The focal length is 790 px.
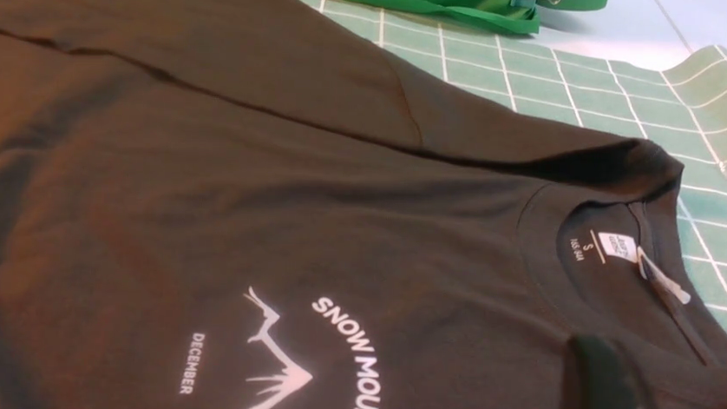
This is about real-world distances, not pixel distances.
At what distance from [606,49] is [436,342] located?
417mm

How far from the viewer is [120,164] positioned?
1.269 feet

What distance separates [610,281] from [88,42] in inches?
12.77

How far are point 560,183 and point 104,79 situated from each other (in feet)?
0.86

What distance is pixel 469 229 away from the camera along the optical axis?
0.40 metres

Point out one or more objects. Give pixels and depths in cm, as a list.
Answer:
- white neck label [624,247]: 41.2 cm

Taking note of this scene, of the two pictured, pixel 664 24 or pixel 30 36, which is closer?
pixel 30 36

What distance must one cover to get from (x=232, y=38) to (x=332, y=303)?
241mm

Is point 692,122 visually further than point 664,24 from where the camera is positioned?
No

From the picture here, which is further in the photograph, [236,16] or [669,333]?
[236,16]

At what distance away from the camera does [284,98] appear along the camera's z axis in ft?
1.54

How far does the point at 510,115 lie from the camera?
1.640ft

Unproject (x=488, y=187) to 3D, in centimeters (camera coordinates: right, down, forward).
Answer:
(7.0, -1.0, 43.6)

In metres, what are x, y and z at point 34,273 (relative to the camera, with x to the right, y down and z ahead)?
(-0.129, 0.027, 0.318)

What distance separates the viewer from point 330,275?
1.163ft

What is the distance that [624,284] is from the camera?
39.0cm

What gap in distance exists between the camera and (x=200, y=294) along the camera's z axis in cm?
32.8

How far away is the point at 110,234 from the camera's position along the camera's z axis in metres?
0.35
